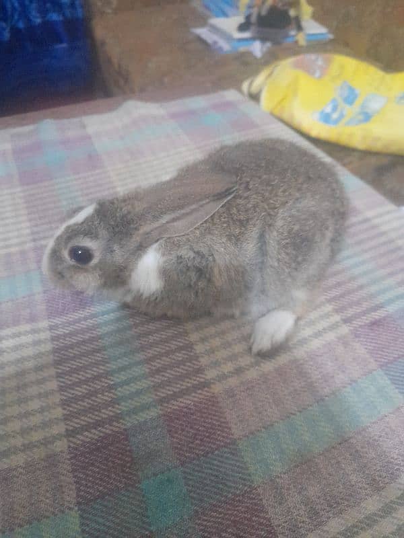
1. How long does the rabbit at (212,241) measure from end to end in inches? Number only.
9.0
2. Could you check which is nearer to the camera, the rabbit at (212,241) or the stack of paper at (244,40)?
rabbit
